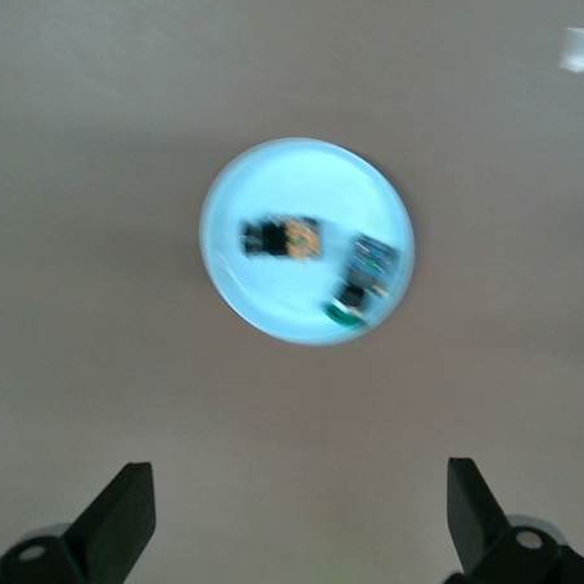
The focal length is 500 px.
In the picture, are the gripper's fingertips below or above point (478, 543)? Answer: above
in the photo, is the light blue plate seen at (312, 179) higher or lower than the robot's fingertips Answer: higher
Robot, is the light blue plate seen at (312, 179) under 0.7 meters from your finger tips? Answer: yes
